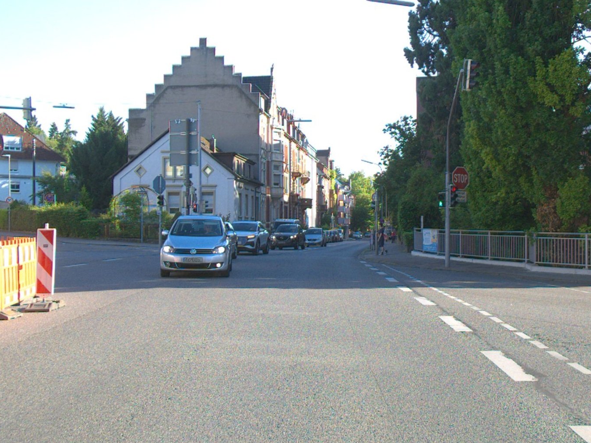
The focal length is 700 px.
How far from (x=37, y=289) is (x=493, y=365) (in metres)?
7.59

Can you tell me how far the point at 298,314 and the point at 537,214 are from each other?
16.8 meters

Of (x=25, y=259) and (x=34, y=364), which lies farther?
(x=25, y=259)

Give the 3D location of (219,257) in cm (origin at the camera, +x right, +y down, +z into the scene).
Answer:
(-190, 87, 1784)

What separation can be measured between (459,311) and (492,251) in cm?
1941

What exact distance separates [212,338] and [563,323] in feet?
16.9

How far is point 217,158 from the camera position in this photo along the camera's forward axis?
63358 mm

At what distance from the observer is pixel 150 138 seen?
7629 cm

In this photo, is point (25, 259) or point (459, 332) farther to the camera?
point (25, 259)

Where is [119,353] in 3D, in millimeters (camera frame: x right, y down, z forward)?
(-1934, 1391, 7936)

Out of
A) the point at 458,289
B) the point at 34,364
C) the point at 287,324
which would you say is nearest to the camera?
the point at 34,364

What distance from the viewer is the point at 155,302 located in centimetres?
1284

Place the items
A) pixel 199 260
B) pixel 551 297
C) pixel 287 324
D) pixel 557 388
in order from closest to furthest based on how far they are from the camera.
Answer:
pixel 557 388 → pixel 287 324 → pixel 551 297 → pixel 199 260

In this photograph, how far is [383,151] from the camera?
5500 centimetres

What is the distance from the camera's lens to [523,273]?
2359 cm

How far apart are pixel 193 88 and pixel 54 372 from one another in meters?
70.6

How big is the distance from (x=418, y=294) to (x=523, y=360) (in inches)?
271

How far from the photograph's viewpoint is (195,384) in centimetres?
662

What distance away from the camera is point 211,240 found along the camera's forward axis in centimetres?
1824

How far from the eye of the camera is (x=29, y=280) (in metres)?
12.2

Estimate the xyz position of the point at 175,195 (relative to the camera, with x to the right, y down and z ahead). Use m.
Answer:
(-10.72, -2.20, 64.07)

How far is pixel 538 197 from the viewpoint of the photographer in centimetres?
2501
